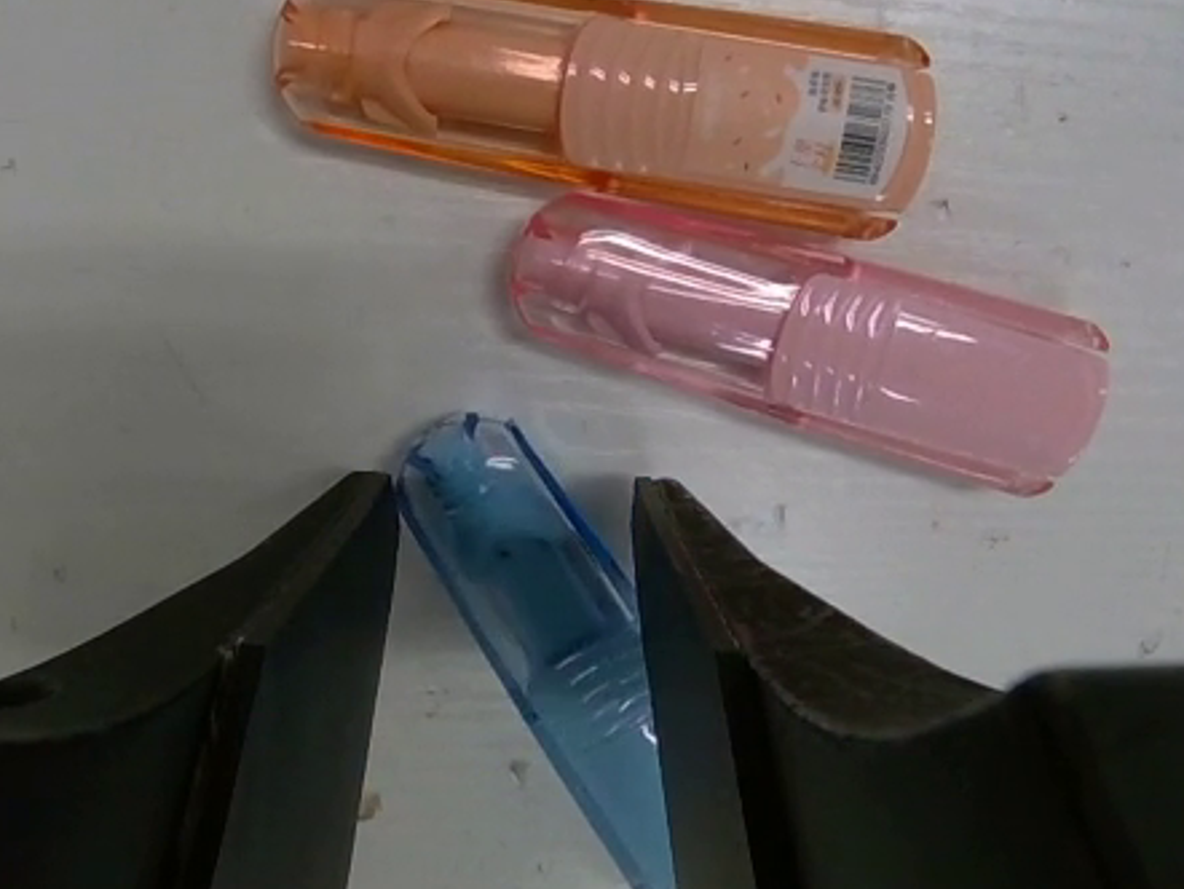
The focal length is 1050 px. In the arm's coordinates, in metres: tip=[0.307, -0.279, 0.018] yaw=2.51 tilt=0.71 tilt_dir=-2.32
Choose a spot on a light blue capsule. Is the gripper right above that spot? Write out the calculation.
Light blue capsule: pixel (550, 678)
Going straight down, the gripper lands at: (510, 498)
Offset right in the picture ≈ 0.005 m
Offset up in the picture ≈ -0.025 m
Picture right, in the arm's axes = (cos(yaw), sin(yaw)) = (cos(2.51), sin(2.51)) = (-0.807, 0.590)
Picture up, in the arm's axes = (-sin(yaw), cos(yaw)) = (-0.590, -0.807)
Move = offset right × picture right + offset up × picture up = 0.005 × (-0.807, 0.590) + (-0.025) × (-0.590, -0.807) = (0.011, 0.023) m
New position = tip + move = (0.307, -0.279) + (0.011, 0.023) = (0.318, -0.256) m
Length of the move = √(0.011² + 0.023²) = 0.025 m
Lined up (within 0.02 m)? 0.025 ≥ 0.02, so no
